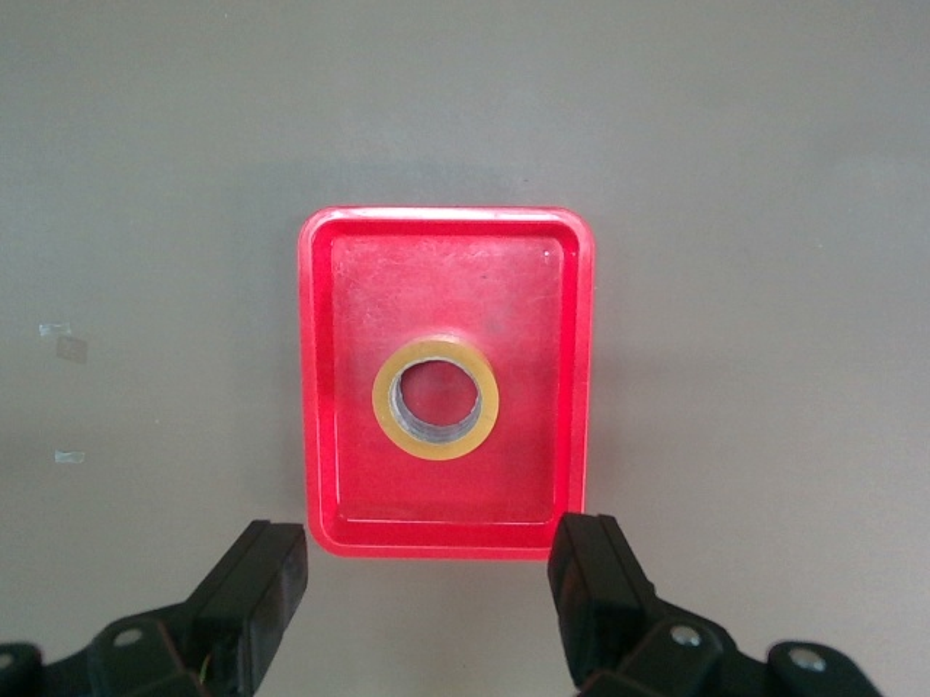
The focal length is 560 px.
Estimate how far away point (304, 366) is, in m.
0.52
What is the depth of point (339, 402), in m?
0.55
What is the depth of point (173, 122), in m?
0.52
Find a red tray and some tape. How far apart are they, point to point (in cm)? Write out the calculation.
Red tray: at (446, 315), depth ≈ 53.9 cm
Tape: at (430, 442), depth ≈ 51.3 cm
Gap in the image plane ≈ 11.7 cm
Depth gap = 53.9 − 51.3 = 2.6 cm
Straight-line distance = √(gap in the image plane² + depth gap²) = √(11.7² + 2.6²) = 12.0 cm
